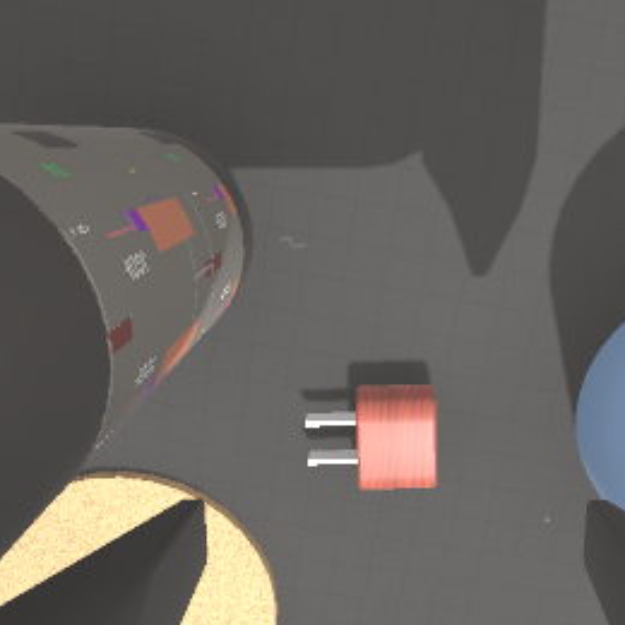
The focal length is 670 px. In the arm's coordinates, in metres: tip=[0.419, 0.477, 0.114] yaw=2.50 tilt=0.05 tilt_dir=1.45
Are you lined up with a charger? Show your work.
Charger: pixel (388, 436)
Going straight down, the gripper lands at: (390, 378)
Gap right in the picture: about -0.001 m
Gap up in the picture: about -0.011 m
Picture right, in the arm's axes = (cos(yaw), sin(yaw)) = (cos(2.50), sin(2.50)) = (-0.801, 0.598)
Picture up, in the arm's axes = (-sin(yaw), cos(yaw)) = (-0.598, -0.801)
Move = gap right * picture right + gap up * picture up = -0.001 * (-0.801, 0.598) + (-0.011) * (-0.598, -0.801) = (0.007, 0.008) m
New position = tip + move = (0.419, 0.477) + (0.007, 0.008) = (0.426, 0.485) m
Length of the move = sqrt(0.007^2 + 0.008^2) = 0.011 m
Lined up (within 0.02 m)? 0.011 < 0.02, so yes
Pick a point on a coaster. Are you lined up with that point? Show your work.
Coaster: pixel (215, 618)
Going straight down, the gripper lands at: (390, 378)
Gap right in the picture: about -0.059 m
Gap up in the picture: about -0.085 m
Picture right, in the arm's axes = (cos(yaw), sin(yaw)) = (cos(2.50), sin(2.50)) = (-0.801, 0.598)
Picture up, in the arm's axes = (-sin(yaw), cos(yaw)) = (-0.598, -0.801)
Move = gap right * picture right + gap up * picture up = -0.059 * (-0.801, 0.598) + (-0.085) * (-0.598, -0.801) = (0.098, 0.033) m
New position = tip + move = (0.419, 0.477) + (0.098, 0.033) = (0.517, 0.510) m
Length of the move = sqrt(0.098^2 + 0.033^2) = 0.103 m
Lined up (within 0.02 m)? 0.103 >= 0.02, so no
